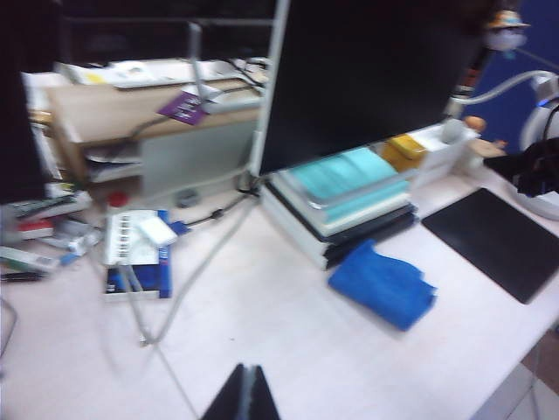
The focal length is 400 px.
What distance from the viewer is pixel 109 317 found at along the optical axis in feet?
1.955

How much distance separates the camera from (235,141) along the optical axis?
2.600ft

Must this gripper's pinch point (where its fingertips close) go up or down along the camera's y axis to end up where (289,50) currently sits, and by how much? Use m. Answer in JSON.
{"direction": "up", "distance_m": 0.242}

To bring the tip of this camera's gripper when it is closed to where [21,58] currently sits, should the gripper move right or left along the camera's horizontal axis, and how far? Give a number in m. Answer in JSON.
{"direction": "left", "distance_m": 0.207}

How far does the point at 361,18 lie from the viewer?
1.796 feet

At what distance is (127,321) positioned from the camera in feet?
1.959

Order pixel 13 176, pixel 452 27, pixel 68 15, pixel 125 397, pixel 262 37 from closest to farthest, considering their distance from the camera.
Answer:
pixel 13 176 → pixel 125 397 → pixel 68 15 → pixel 452 27 → pixel 262 37

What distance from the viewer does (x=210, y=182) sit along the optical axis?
81.5 centimetres

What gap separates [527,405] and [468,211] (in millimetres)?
1104

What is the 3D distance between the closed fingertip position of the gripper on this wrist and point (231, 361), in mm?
526

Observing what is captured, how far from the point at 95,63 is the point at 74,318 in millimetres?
444

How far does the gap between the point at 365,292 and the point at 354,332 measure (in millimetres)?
75

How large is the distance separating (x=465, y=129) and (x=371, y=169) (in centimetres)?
34.0

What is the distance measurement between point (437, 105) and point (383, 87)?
0.235 m

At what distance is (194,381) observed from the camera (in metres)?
0.552

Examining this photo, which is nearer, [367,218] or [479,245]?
[367,218]

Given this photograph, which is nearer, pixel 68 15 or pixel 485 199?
pixel 68 15

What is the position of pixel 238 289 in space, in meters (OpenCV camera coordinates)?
(-0.085, 0.135, 0.684)

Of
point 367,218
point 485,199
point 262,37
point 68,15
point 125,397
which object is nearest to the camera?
point 125,397

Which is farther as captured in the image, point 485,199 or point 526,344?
point 485,199

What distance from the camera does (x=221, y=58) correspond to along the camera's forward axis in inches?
33.94

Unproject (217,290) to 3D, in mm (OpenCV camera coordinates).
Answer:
(-119, 134, 673)

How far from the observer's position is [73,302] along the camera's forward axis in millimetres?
603

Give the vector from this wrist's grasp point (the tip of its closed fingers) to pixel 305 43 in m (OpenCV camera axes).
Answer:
(0.033, -0.254, 0.418)

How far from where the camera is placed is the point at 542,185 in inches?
16.53

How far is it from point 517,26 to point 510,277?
503 millimetres

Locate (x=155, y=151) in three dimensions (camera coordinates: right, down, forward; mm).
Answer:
(-230, -103, 692)
